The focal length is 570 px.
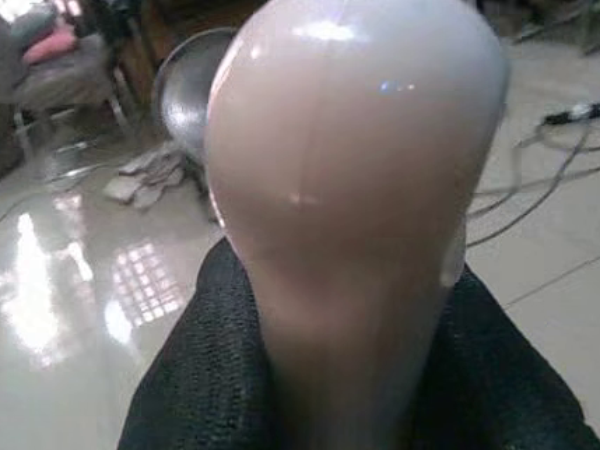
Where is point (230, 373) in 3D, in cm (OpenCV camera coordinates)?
(-0.8, 1.7, 6.3)

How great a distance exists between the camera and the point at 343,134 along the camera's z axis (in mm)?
61

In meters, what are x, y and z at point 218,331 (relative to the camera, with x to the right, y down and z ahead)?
(-0.009, 0.012, 0.065)

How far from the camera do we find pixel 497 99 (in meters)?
0.07

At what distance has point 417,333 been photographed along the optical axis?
62 mm

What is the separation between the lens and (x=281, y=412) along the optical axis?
0.07 metres

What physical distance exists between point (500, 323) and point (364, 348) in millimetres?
23

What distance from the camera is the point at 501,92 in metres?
0.07

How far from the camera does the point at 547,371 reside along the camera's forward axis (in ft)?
0.23

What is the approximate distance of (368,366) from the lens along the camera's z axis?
6.2 centimetres

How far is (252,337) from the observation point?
0.07 meters

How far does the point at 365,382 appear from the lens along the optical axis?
63mm

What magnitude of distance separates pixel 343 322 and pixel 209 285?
21mm

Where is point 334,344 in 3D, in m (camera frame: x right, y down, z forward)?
(0.004, 0.012, 0.060)
